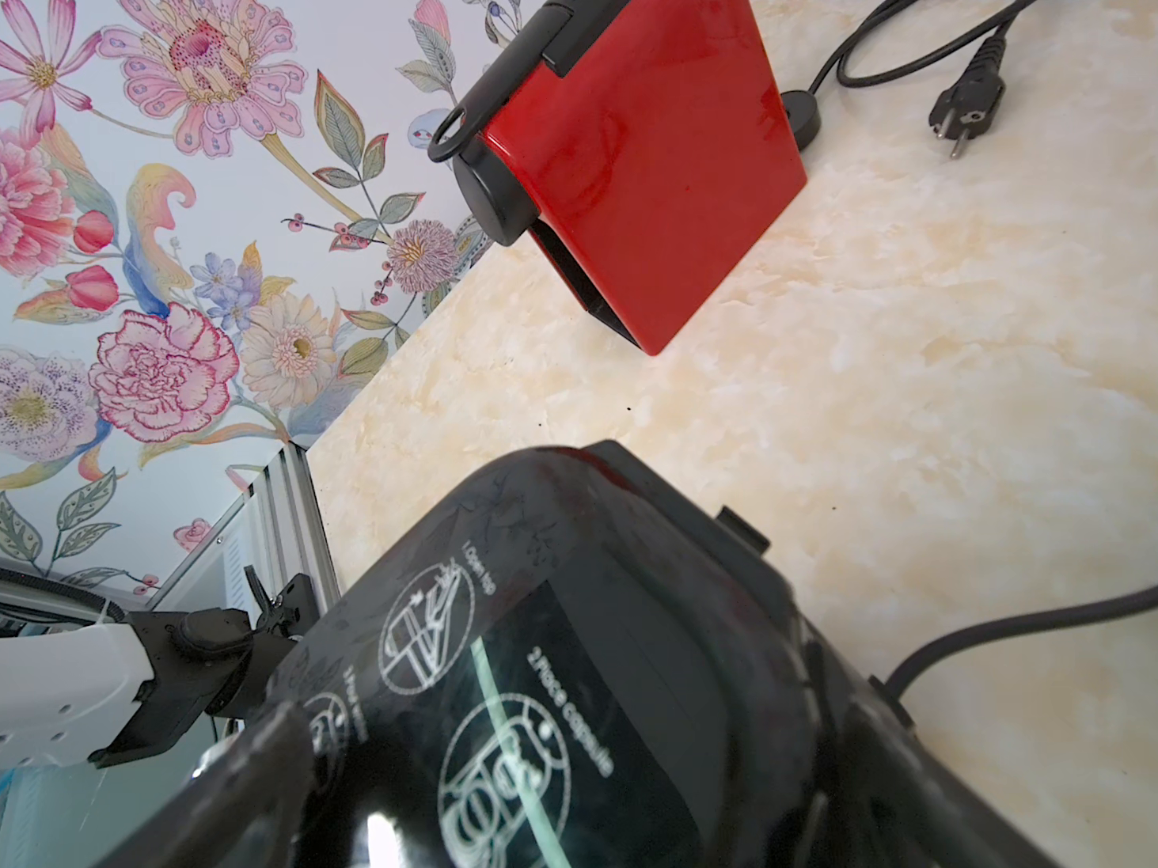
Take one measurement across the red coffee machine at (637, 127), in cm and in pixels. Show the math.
Physical size ~ 21.5 cm
Edge pixels: (522, 29), (761, 234)
Apparent size = sqrt((761 - 522)**2 + (234 - 29)**2) = 315 px
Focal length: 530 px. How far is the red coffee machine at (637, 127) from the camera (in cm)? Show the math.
Depth = focal length * physical size / apparent size = 530 * 21.5 / 315 = 36.2 cm
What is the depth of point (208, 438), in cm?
65.3
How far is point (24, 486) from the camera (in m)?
0.581
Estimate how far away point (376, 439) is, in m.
0.594
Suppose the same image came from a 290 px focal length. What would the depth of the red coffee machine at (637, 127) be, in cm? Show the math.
Depth = focal length * physical size / apparent size = 290 * 21.5 / 315 = 19.8 cm
